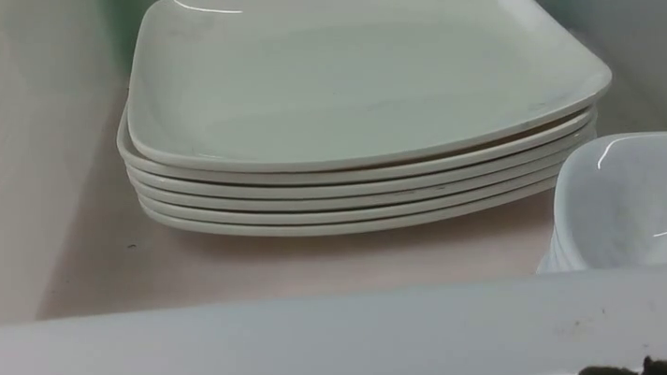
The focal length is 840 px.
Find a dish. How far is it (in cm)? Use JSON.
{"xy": [390, 67], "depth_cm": 49.0}
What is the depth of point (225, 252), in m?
0.413
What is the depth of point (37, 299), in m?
0.393
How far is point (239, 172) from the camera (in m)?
0.371
